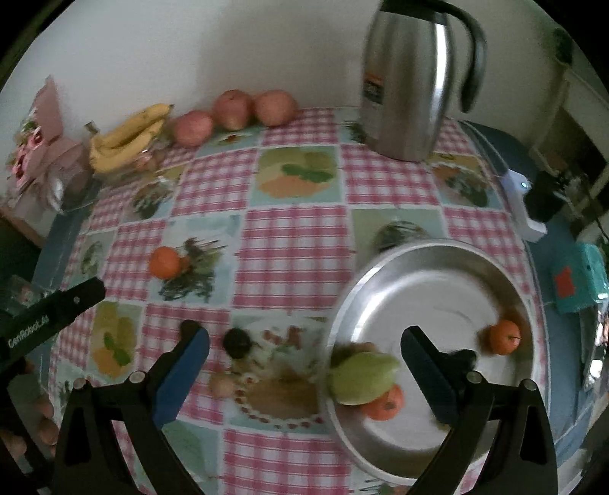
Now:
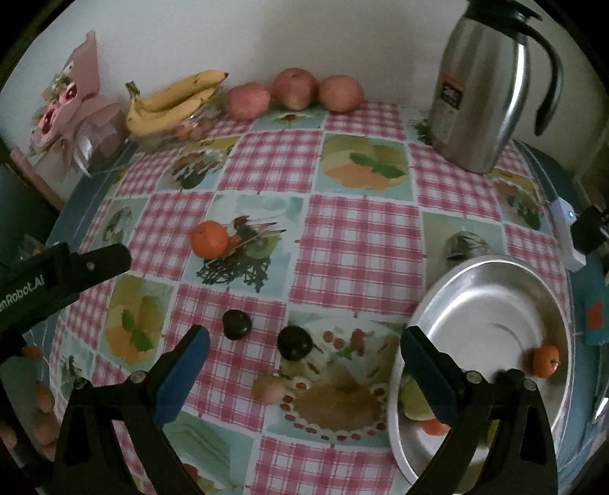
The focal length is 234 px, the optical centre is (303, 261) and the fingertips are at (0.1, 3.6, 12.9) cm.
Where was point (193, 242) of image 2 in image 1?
[153, 267]
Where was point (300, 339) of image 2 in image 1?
[240, 339]
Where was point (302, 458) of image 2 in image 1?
[261, 447]
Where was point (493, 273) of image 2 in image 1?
[426, 258]
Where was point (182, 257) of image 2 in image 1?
[146, 280]
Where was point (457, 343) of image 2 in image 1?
[395, 331]
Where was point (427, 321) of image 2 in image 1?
[354, 312]
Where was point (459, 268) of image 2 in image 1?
[381, 258]
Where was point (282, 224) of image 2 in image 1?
[224, 241]
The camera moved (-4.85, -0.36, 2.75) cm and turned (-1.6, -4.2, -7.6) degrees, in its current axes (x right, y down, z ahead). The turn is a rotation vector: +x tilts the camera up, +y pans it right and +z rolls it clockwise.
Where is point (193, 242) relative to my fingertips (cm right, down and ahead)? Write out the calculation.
In image 1: (153, 267)
Lens distortion: too large to triangulate
Estimated depth ≈ 21.5 cm
Right of the camera ≈ -11.0 cm
Down from the camera ≈ -1.9 cm
From the fingertips = (right, down, depth) - fingertips = (-11.0, -1.9, 21.5) - (0.1, 3.6, 12.9) = (-11.1, -5.5, 8.6) cm
Between the fingers? no
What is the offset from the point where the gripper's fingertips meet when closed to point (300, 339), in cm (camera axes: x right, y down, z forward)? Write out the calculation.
In image 1: (240, 339)
Lens distortion: too large to triangulate
Estimated depth ≈ 17.5 cm
Right of the camera ≈ -0.2 cm
Down from the camera ≈ 6.1 cm
From the fingertips = (right, down, depth) - fingertips = (-0.2, 6.1, 17.5) - (0.1, 3.6, 12.9) = (-0.3, 2.5, 4.6) cm
Between the fingers? no
